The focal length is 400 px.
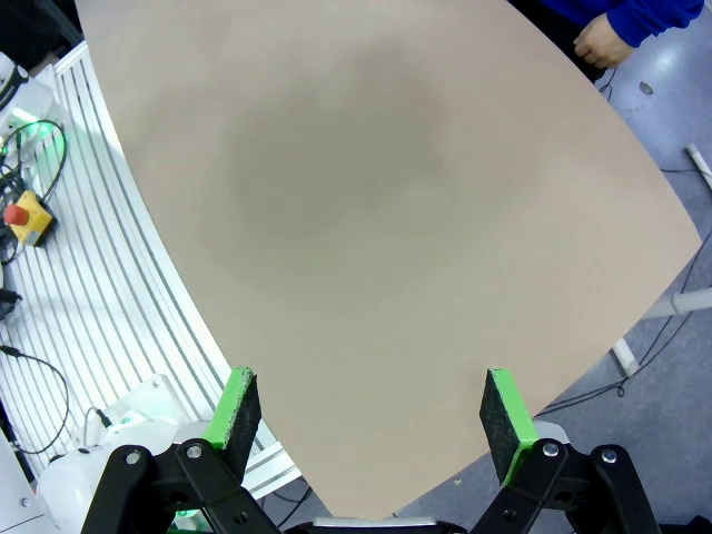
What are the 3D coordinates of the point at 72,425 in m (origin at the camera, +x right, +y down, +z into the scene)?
(-0.503, 0.264, 0.551)

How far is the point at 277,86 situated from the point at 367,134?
14.0 cm

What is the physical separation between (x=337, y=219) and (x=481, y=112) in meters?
0.23

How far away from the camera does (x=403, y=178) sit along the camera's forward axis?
1.460ft

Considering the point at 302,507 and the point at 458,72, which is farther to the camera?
the point at 302,507

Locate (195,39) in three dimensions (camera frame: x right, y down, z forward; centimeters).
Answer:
(-24.3, -35.6, 49.8)

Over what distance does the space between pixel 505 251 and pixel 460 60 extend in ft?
0.87

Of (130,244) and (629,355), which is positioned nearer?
(130,244)

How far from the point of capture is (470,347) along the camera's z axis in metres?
0.41

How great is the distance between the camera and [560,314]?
0.41m

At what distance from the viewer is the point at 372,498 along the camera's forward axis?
0.39m

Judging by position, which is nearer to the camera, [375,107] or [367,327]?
[367,327]

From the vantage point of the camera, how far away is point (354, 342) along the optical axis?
1.367ft

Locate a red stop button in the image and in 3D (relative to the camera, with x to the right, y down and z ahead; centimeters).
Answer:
(25, 215), at (-60.6, -11.1, 54.9)

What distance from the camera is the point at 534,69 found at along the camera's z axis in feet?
1.53

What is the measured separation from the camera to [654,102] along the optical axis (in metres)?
1.43

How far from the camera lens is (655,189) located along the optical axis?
432 mm

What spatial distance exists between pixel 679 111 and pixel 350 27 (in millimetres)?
1933
